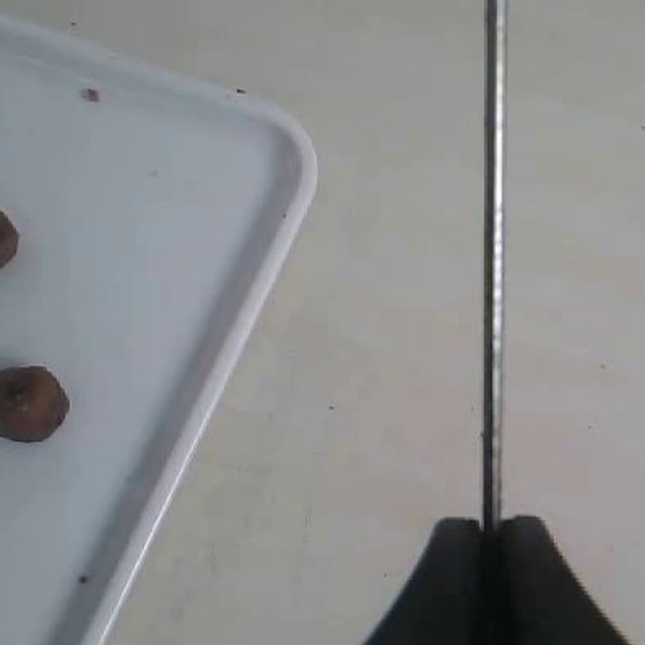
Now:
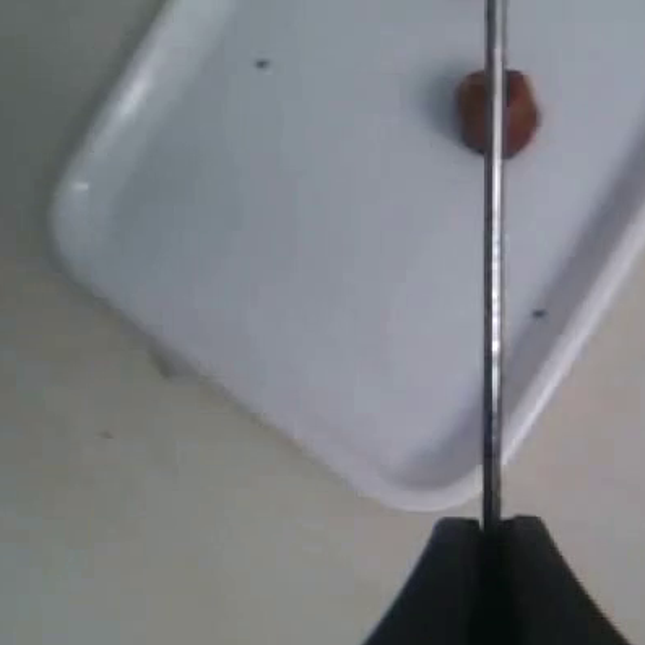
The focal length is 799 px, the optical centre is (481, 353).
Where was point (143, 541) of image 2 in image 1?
out of view
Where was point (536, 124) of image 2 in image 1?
[65, 410]
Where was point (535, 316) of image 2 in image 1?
[80, 581]
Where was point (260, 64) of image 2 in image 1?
out of view
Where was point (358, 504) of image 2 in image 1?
out of view
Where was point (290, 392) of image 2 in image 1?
out of view
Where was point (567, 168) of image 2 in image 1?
[97, 444]
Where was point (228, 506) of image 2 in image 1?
out of view
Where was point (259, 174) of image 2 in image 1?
out of view
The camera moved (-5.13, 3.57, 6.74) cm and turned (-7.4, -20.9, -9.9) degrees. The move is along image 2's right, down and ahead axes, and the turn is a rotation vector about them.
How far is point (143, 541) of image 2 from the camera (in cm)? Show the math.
In image 1: out of view, so can't triangulate
Estimated depth ≈ 26.5 cm
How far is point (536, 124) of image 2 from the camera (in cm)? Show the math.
In image 1: (65, 410)
Lens distortion: small
Corrected for the turn = (65, 410) rotated by (7.4, 20.9, 9.9) degrees = (392, 264)
Disparity in x = 392 - 536 = -144 px
Pixels from centre = 392 - 481 = -89 px
Depth = (focal length · move right - pixels from centre · move ahead) / disparity = (799 · (-5.13) - (-89) · 6.74) / (-144) = (-4098.87 - (-599.86)) / (-144) = -3499.01 / (-144) = 24.3 cm
